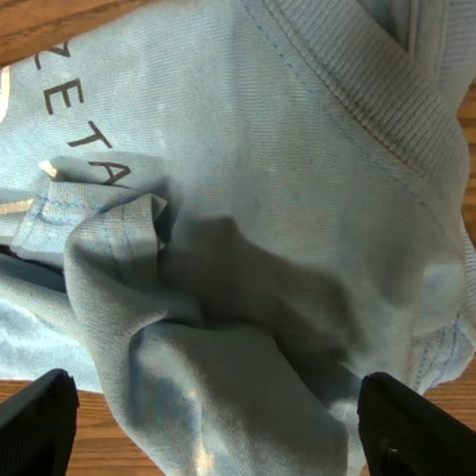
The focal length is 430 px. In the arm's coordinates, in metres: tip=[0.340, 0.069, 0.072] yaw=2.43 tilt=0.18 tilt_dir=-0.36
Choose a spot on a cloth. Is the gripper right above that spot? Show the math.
Cloth: at (154, 216)
Where the gripper would land: (245, 260)
Error right in the image ≈ -0.030 m
Error up in the image ≈ 0.015 m
Image right, in the arm's axes = (cos(yaw), sin(yaw)) = (cos(2.43), sin(2.43)) = (-0.757, 0.653)
Image up, in the arm's axes = (-sin(yaw), cos(yaw)) = (-0.653, -0.757)
Move = error right · image right + error up · image up = -0.030 · (-0.757, 0.653) + 0.015 · (-0.653, -0.757) = (0.013, -0.031) m
New position = tip + move = (0.340, 0.069) + (0.013, -0.031) = (0.353, 0.038) m
Length of the move = √(0.013² + (-0.031)²) = 0.034 m
Lined up (within 0.02 m)? 0.034 ≥ 0.02, so no
